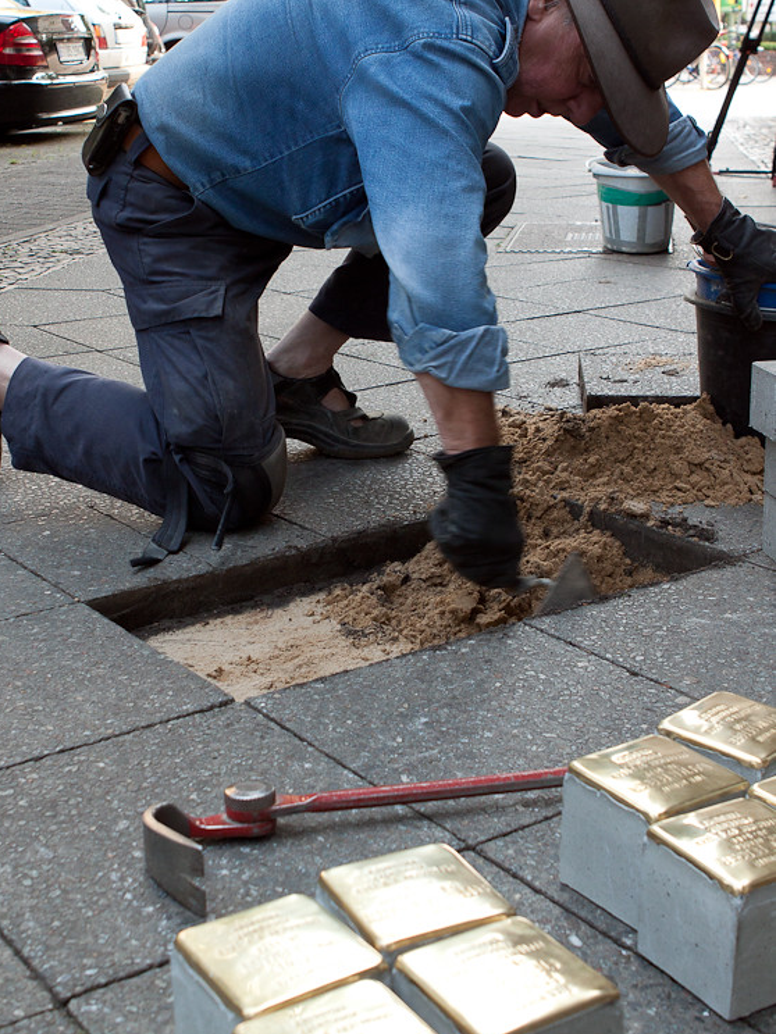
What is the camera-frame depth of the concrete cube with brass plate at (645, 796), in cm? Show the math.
Opposite edges: (683, 744), (570, 886)
Actual span parallel to the image plane ≈ 23.8 cm
Apparent span = √((683 − 570)² + (886 − 744)²) = 181 px
Focal length ≈ 1290 px
Depth = focal length × actual span ÷ apparent span = 1290 × 23.8 ÷ 181 = 169.6 cm
